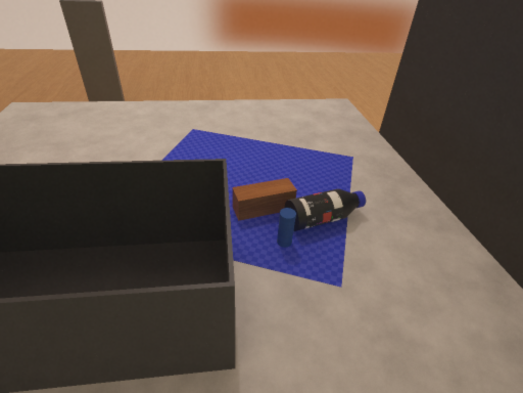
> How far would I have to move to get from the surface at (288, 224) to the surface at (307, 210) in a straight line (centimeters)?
5.2cm.
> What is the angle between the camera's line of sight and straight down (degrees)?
52 deg.
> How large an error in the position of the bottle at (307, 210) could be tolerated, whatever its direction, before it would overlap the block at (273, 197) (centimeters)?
1.3cm.
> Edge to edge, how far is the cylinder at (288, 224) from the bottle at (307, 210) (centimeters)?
1.2cm.
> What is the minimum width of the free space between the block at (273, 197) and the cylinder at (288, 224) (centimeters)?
5.8cm.
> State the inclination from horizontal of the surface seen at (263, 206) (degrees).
90 deg.
